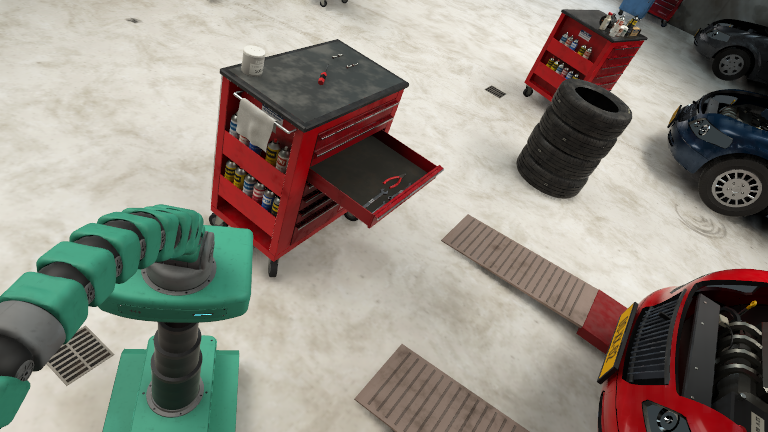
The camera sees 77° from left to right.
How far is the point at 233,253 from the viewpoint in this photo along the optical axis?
139.0 cm

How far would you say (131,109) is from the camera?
328.0 cm

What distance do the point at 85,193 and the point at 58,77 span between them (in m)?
1.192

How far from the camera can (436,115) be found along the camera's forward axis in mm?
4544

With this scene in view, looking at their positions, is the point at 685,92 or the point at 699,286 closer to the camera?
the point at 699,286

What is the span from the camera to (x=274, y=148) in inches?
84.97

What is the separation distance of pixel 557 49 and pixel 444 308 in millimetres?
3485

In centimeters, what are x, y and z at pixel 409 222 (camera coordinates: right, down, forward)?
(17.4, 4.4, 329.8)

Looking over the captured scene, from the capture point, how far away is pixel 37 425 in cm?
180.4

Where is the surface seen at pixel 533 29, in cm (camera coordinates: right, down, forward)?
(235.1, -293.3, 761.4)

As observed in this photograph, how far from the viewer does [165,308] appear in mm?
1232

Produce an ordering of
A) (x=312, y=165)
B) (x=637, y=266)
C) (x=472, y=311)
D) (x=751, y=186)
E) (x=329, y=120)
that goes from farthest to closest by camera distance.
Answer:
(x=751, y=186)
(x=637, y=266)
(x=472, y=311)
(x=312, y=165)
(x=329, y=120)

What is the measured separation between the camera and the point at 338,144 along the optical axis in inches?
89.04

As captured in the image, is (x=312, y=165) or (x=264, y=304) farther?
(x=264, y=304)

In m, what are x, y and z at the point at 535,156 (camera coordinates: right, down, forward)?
(1.257, -0.494, 4.017)

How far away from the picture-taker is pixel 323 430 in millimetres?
2107

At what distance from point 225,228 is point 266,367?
1.033 metres

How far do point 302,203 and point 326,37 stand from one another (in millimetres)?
3258

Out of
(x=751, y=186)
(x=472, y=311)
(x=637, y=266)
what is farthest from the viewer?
(x=751, y=186)

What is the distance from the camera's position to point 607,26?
4.776 m

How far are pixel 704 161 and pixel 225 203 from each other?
448.0cm

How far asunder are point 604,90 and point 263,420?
3.548 m

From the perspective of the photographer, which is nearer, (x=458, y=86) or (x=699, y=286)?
(x=699, y=286)
